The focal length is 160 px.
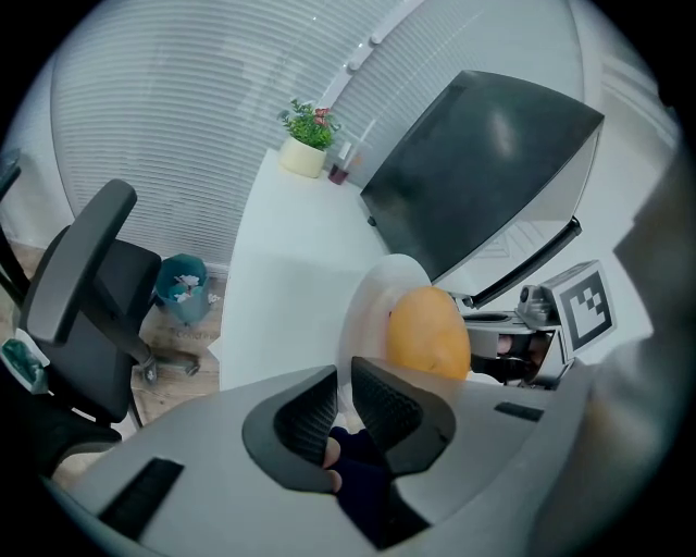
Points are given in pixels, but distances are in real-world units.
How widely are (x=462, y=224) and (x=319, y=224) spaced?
0.242m

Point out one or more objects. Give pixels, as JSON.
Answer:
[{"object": "plate", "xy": [363, 310]}]

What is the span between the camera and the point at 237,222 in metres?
0.597

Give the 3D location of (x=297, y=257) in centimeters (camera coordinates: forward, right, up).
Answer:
(21.6, -6.7, 2.8)

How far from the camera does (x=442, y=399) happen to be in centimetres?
5.1

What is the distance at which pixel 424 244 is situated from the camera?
0.272m

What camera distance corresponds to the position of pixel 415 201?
0.293 metres

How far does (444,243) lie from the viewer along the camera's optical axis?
0.241 meters

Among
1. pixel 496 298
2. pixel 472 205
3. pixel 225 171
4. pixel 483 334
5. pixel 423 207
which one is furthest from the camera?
pixel 496 298

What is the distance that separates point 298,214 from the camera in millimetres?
272

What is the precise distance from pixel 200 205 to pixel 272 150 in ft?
1.187

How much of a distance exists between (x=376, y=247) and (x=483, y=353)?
0.932ft

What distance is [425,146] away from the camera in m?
0.274

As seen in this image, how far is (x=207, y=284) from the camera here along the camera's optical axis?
23.18 inches

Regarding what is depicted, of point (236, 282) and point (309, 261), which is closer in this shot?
point (236, 282)

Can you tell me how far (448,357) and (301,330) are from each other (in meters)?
0.134

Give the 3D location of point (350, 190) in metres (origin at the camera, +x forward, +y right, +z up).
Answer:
(0.509, 0.013, 0.290)

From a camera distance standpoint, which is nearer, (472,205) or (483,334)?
(483,334)
